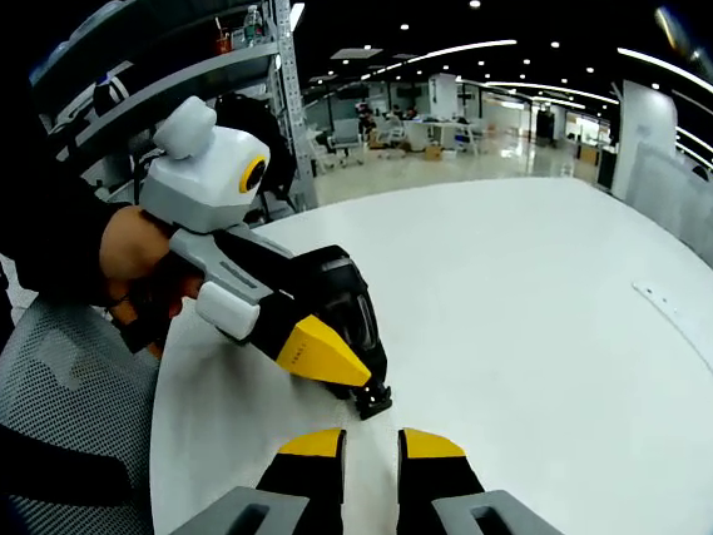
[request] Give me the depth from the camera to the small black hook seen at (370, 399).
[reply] Approximately 15.8 cm.
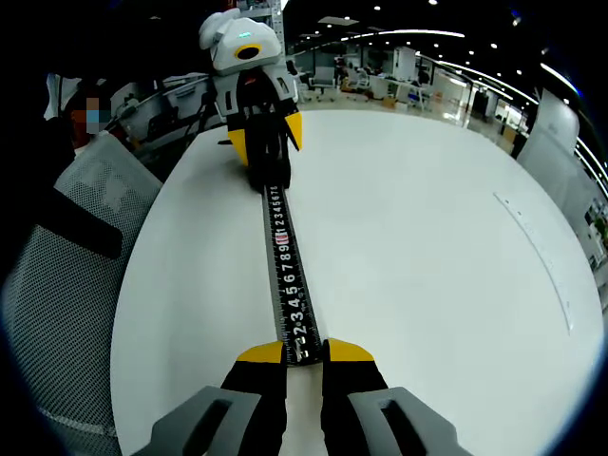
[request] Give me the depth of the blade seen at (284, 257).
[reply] Approximately 16.1 cm.
